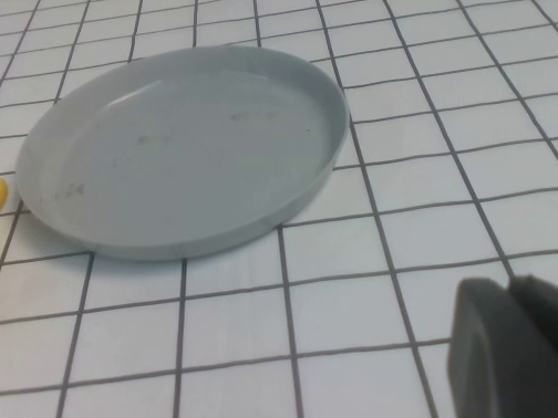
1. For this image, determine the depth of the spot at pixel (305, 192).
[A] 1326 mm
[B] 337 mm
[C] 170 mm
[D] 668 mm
[B] 337 mm
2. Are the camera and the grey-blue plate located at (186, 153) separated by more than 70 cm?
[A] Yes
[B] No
[B] No
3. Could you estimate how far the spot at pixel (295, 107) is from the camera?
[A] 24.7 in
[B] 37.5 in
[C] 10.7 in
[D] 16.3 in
[D] 16.3 in
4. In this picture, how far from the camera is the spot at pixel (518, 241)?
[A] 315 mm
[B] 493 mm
[A] 315 mm
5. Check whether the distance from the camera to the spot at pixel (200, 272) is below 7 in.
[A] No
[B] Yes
[A] No
